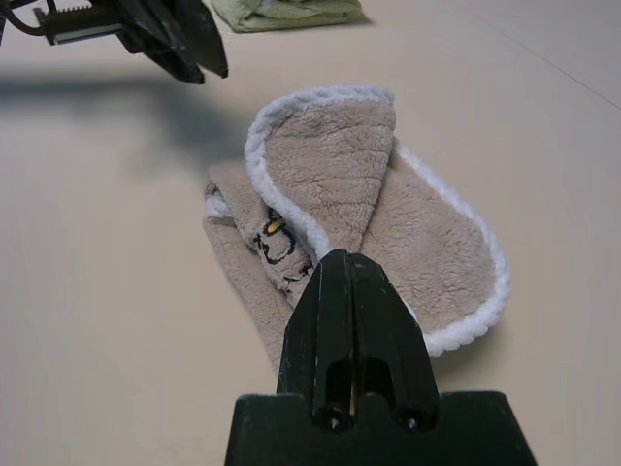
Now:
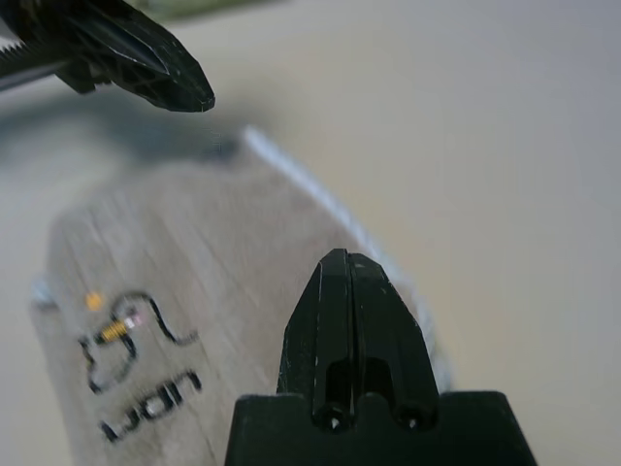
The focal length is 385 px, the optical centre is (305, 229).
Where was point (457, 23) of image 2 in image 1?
[513, 62]
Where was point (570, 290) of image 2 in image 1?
[589, 280]
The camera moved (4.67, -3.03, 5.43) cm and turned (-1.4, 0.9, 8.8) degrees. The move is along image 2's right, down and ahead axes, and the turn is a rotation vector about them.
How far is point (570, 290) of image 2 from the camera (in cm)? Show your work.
In image 1: (589, 280)
Lens distortion: small
Corrected for the turn = (589, 280) rotated by (1.4, -0.9, -8.8) degrees = (583, 227)
Parallax in y = 227 − 290 = -63 px
Pixels from centre = 227 − 229 = -2 px
Depth = (focal length × move down − pixels from centre × move ahead) / parallax = (385 × (-3.03) − (-2) × 5.43) / (-63) = (-1166.55 − (-10.86)) / (-63) = -1155.69 / (-63) = 18.3 cm
